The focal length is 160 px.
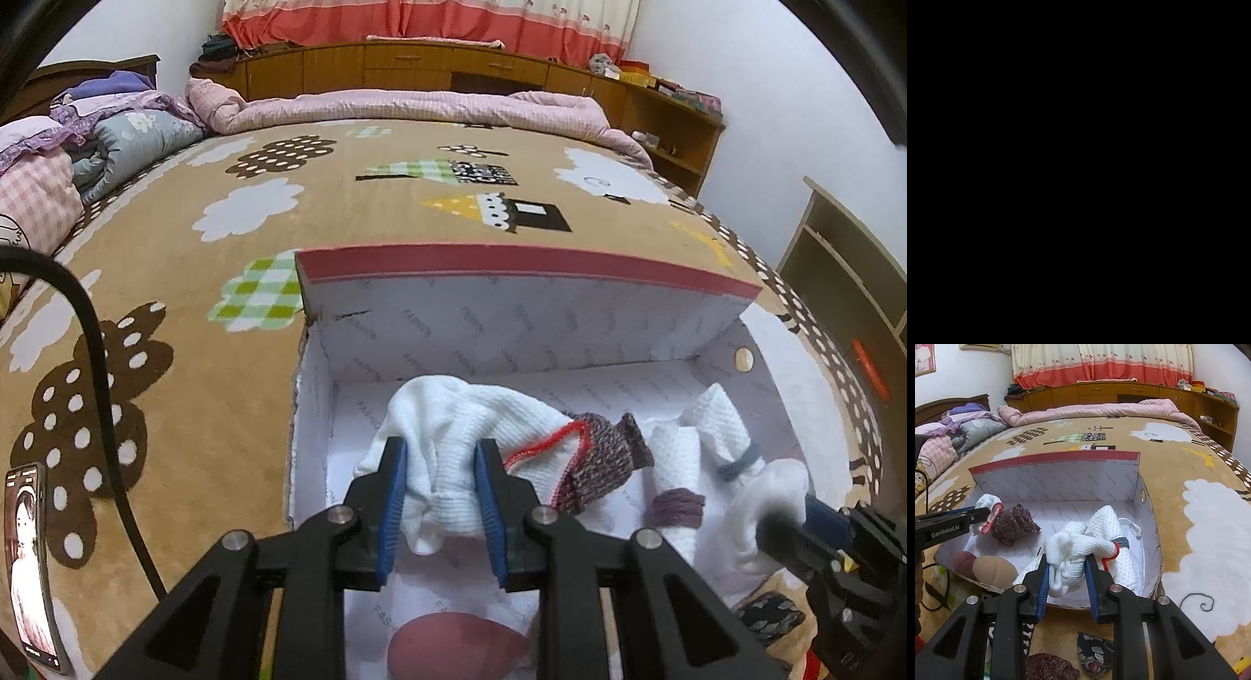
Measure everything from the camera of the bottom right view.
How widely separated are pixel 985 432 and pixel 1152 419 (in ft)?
3.756

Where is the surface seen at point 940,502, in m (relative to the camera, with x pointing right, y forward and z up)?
(-0.470, 0.370, 0.038)

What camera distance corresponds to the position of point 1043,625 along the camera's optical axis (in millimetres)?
133

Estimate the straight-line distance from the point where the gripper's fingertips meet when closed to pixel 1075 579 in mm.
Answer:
19

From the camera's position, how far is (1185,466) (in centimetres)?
33.2

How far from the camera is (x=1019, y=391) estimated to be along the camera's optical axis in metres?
1.822

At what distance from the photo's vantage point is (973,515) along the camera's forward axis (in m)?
0.164

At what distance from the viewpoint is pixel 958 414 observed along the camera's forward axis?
776 millimetres

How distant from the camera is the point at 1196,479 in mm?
288

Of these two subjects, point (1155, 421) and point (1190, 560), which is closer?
point (1190, 560)

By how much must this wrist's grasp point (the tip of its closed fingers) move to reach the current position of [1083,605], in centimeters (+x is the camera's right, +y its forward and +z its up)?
(1.2, 1.7, -5.6)

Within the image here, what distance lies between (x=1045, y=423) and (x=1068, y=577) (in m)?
1.041

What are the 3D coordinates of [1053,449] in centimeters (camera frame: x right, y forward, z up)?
(-9.4, 49.7, 20.9)

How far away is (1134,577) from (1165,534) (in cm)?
9.9

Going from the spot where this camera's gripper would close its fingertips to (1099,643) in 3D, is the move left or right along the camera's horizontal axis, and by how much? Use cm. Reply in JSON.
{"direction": "right", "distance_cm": 2.6}

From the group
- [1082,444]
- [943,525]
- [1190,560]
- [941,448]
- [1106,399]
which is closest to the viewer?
[943,525]

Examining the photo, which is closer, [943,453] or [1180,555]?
[1180,555]

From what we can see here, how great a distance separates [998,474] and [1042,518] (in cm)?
10.6

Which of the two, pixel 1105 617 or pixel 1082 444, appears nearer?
pixel 1105 617

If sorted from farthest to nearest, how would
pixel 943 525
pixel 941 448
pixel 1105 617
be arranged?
pixel 941 448
pixel 943 525
pixel 1105 617

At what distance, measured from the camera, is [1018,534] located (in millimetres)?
186

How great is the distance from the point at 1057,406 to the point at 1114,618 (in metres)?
2.506

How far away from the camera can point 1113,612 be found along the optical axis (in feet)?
0.204

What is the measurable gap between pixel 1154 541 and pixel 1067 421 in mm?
920

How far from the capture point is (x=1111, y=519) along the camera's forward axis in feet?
0.584

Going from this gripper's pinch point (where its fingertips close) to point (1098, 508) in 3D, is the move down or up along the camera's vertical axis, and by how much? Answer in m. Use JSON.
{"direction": "up", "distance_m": 0.047}

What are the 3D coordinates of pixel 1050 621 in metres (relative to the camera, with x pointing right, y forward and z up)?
(-0.031, 0.136, -0.116)
